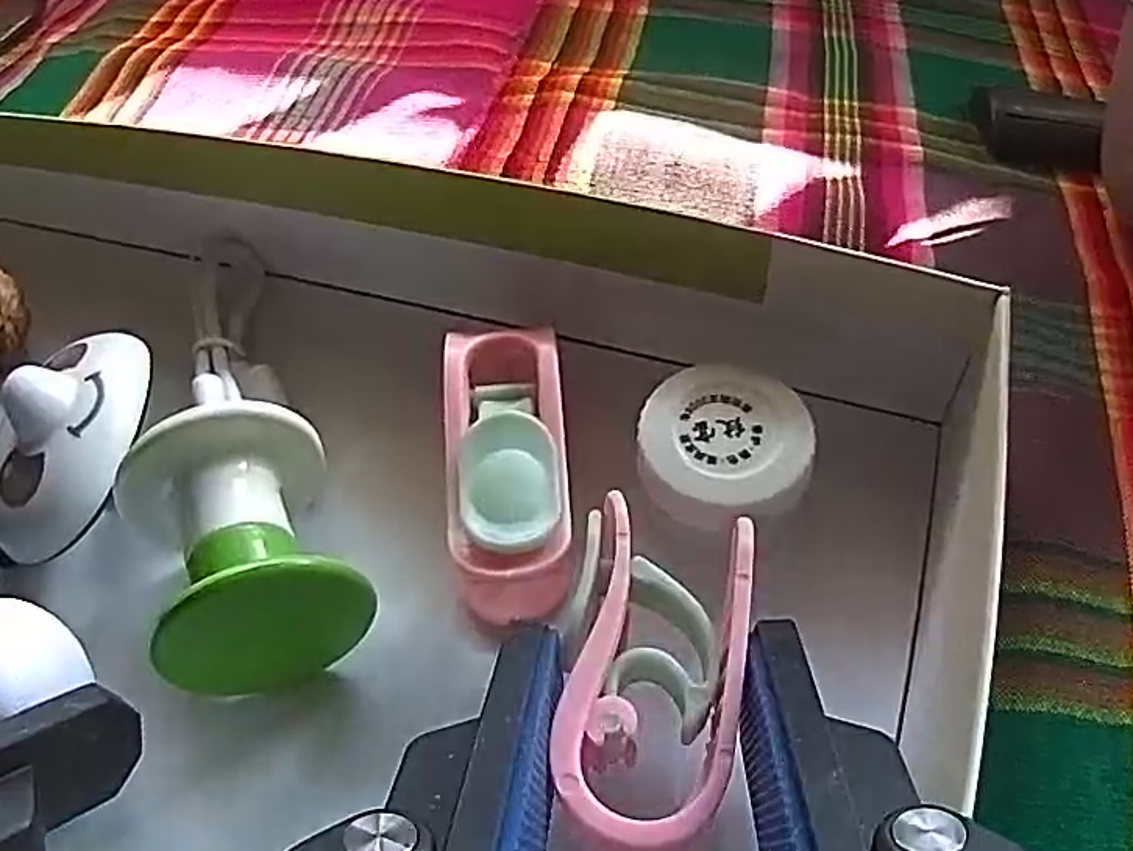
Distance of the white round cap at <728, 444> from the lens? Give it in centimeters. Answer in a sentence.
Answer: It's 14.1cm away.
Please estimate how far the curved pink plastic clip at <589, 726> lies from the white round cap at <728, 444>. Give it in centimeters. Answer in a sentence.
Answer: It comes to 4.9cm.
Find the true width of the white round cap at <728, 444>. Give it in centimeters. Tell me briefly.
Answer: Probably around 2.6cm.
